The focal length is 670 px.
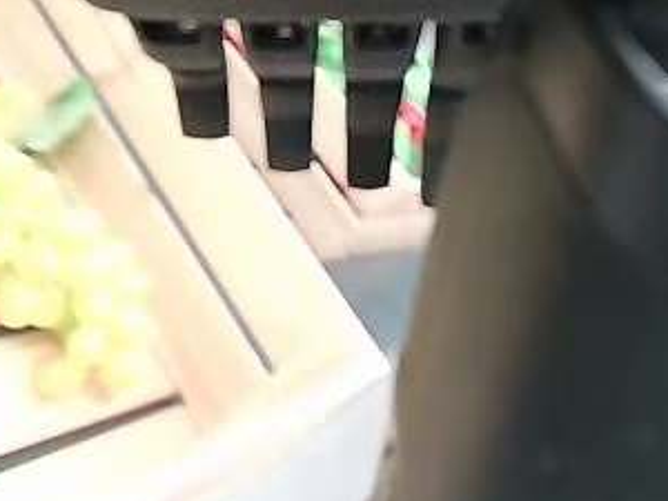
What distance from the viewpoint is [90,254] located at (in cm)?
37.6

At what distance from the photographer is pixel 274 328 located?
0.400 metres

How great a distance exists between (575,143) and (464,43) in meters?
0.036

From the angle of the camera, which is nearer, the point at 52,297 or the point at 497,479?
the point at 497,479

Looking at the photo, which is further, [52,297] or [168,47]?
[52,297]

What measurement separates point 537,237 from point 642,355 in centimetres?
1.3

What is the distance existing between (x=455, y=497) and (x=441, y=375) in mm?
14

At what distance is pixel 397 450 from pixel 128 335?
33.3 cm

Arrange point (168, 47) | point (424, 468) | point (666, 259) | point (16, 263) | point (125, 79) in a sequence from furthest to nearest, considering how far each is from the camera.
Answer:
point (125, 79)
point (16, 263)
point (168, 47)
point (424, 468)
point (666, 259)

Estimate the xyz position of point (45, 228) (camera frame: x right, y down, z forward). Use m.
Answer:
(-0.154, -0.013, 0.357)

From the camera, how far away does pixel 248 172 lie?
41.5cm

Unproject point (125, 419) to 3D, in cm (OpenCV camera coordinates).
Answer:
(-11.9, 9.6, 38.5)

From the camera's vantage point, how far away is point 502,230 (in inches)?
2.48

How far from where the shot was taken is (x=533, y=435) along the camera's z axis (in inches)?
2.56

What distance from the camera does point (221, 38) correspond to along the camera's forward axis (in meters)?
0.113

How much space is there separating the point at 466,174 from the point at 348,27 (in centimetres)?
3.4

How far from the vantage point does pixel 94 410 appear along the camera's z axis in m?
0.372

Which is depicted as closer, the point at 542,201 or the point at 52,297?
the point at 542,201

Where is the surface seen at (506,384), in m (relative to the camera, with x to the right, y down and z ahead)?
(0.017, 0.013, 0.065)

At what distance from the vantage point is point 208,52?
11.4 centimetres

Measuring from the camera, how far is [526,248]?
6.1cm

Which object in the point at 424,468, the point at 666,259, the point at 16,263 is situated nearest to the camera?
the point at 666,259

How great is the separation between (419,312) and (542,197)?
2.3 centimetres
